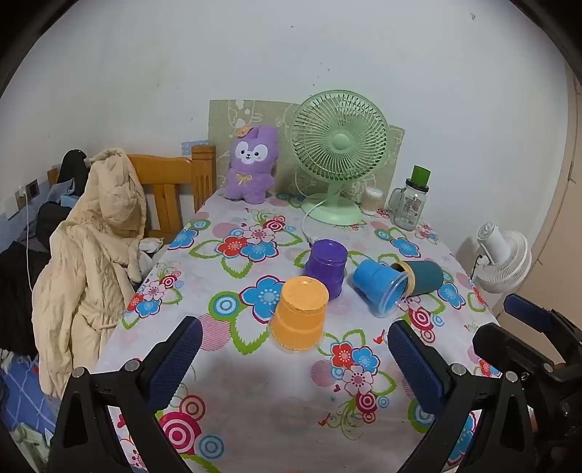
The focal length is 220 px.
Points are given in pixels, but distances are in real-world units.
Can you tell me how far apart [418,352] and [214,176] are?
0.689m

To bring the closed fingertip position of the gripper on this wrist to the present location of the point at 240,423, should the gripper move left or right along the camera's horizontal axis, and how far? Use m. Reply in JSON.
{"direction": "left", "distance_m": 0.054}

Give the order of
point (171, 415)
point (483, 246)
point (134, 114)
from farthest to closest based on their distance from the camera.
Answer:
1. point (483, 246)
2. point (134, 114)
3. point (171, 415)

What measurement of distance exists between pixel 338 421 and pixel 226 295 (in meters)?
0.235

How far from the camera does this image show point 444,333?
30.0cm

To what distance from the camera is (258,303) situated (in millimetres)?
324

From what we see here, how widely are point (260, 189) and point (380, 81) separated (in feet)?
1.596

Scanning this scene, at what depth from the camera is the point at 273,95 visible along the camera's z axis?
0.516 m

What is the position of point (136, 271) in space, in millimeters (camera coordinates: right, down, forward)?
(-409, 45, 481)

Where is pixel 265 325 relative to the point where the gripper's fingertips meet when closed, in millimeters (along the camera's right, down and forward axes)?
(-38, 62, 163)

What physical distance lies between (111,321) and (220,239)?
28.3cm

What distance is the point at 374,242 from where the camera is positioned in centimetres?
51.4

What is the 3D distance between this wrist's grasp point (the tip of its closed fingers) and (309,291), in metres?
0.117

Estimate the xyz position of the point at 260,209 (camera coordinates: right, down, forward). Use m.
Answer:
(-0.085, -0.116, 0.575)

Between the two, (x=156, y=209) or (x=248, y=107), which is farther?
(x=156, y=209)

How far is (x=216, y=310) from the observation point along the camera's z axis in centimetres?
30.0

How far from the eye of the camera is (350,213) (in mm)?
579

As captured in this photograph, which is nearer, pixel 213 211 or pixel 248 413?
pixel 248 413

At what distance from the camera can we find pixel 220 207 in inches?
22.02

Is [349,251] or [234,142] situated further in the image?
[234,142]

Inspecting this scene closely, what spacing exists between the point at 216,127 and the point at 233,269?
0.468 meters

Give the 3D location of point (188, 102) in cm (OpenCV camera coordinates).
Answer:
(-31.8, -46.1, 50.8)

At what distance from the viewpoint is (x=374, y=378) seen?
238 millimetres

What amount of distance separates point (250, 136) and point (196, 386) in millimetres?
585

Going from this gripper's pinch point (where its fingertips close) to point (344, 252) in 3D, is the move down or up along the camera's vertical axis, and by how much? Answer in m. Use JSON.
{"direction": "up", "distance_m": 0.037}

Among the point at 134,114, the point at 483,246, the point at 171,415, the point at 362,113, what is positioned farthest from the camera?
the point at 483,246

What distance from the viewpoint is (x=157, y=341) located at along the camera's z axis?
239 millimetres
